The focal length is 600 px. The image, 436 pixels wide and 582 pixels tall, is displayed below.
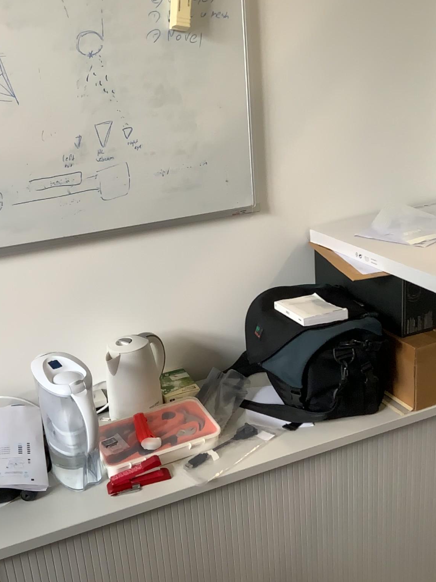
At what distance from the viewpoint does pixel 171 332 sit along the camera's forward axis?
170 centimetres

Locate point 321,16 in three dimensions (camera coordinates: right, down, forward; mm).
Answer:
(281, -741, 1596)

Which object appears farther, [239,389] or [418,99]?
[418,99]

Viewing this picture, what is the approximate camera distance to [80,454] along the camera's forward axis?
1.28 metres

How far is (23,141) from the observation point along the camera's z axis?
1367 mm

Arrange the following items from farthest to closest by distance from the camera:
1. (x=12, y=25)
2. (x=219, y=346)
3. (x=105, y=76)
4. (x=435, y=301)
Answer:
(x=219, y=346) → (x=435, y=301) → (x=105, y=76) → (x=12, y=25)

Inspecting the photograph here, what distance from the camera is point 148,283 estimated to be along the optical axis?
1.62 meters

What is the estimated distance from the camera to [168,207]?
156cm

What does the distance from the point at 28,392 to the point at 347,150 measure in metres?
1.11

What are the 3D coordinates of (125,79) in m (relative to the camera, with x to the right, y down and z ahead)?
(-0.22, -0.51, 1.42)

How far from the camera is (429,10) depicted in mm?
1725

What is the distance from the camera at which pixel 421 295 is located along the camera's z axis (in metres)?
1.52

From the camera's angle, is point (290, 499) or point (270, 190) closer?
point (290, 499)

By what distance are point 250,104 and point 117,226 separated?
0.48 metres

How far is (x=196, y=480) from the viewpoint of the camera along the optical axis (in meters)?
1.32

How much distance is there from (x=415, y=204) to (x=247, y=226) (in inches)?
22.9

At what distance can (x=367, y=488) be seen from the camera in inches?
61.4

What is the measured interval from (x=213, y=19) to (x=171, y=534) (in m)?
1.21

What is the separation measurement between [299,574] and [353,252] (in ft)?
2.68

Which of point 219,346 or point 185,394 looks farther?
point 219,346

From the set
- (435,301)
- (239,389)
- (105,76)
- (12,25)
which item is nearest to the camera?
(12,25)

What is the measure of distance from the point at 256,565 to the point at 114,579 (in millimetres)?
350

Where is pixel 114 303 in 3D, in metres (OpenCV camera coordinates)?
(-0.27, 0.03, 1.60)
